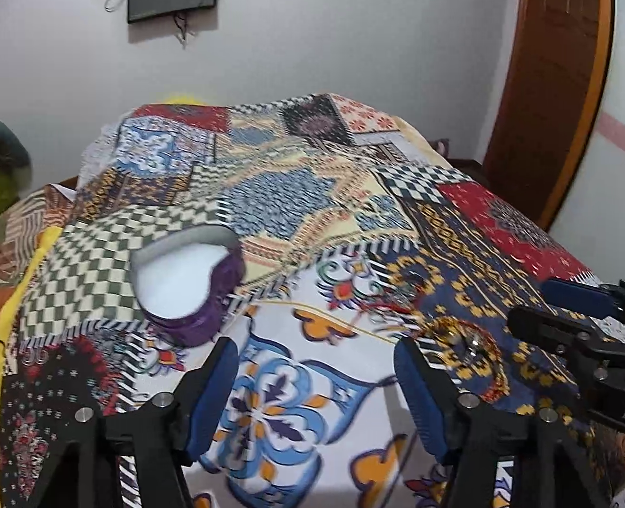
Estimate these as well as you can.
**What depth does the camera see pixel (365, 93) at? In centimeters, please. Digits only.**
143.0

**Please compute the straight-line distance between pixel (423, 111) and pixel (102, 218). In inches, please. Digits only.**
72.4

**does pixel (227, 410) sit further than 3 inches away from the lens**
yes

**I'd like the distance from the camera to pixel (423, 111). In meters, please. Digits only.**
1.603

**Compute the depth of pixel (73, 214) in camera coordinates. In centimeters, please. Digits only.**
37.4

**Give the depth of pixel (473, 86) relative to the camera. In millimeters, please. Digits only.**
1540

